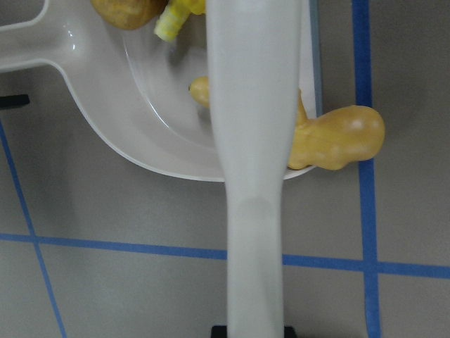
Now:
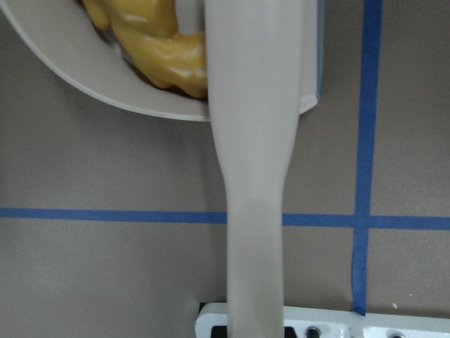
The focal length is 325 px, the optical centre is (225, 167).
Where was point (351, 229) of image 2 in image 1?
[361, 273]
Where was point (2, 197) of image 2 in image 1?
[78, 231]
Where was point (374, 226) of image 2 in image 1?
[383, 271]
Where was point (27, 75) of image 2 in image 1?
[95, 139]
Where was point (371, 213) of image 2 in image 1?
[379, 260]
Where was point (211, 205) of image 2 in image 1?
hidden
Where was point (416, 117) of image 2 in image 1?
[412, 175]
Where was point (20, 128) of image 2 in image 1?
[90, 179]
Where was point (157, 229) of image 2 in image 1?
[194, 263]
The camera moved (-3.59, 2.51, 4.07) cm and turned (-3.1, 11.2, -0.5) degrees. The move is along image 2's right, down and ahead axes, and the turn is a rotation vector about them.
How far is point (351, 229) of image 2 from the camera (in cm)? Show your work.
In image 1: (361, 273)
Lens distortion: small
Without the rotation = (361, 273) rotated by (3.1, -11.2, 0.5) degrees = (289, 249)
Parallax in x = 289 − 351 = -62 px
Pixels from centre = 289 − 225 = 64 px
Depth = (focal length × move right − pixels from centre × move ahead) / parallax = (325 × (-3.59) − 64 × 4.07) / (-62) = (-1166.75 − 260.48) / (-62) = -1427.23 / (-62) = 23.0 cm
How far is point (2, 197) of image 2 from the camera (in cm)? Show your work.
In image 1: (78, 231)
Lens distortion: small
Without the rotation = (78, 231) rotated by (3.1, -11.2, 0.5) degrees = (-6, 218)
Parallax in y = 218 − 197 = 21 px
Pixels from centre = 218 − 167 = 51 px
Depth = (focal length × move down − pixels from centre × move ahead) / parallax = (325 × 2.51 − 51 × 4.07) / 21 = (815.75 − 207.57) / 21 = 608.18 / 21 = 29.0 cm
